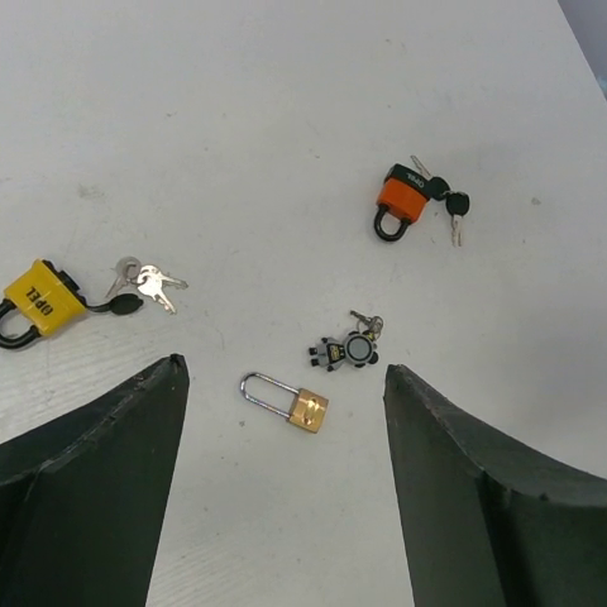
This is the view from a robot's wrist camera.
In this image, the key at pixel (149, 281) sits on the gripper's left.
In the pointing direction, the distance still to close between the jaws and the lock at pixel (306, 414) is 13.5 centimetres.
Looking down the gripper's axis, the fingertips are behind the key at pixel (149, 281) by 21.2 centimetres.
